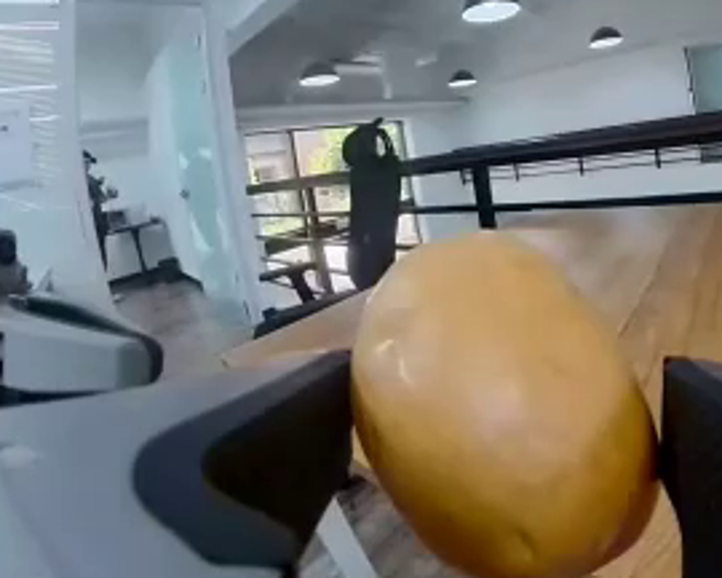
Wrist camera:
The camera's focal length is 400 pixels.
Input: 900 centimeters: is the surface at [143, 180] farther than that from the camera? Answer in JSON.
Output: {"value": false}
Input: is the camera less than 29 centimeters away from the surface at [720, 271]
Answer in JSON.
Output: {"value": false}
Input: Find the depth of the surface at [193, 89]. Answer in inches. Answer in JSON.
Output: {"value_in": 119}
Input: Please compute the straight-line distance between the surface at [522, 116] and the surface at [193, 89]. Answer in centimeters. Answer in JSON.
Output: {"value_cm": 544}
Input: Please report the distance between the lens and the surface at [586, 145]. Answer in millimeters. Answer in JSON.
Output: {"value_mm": 1086}
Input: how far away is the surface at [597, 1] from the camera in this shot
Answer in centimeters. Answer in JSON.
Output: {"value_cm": 449}
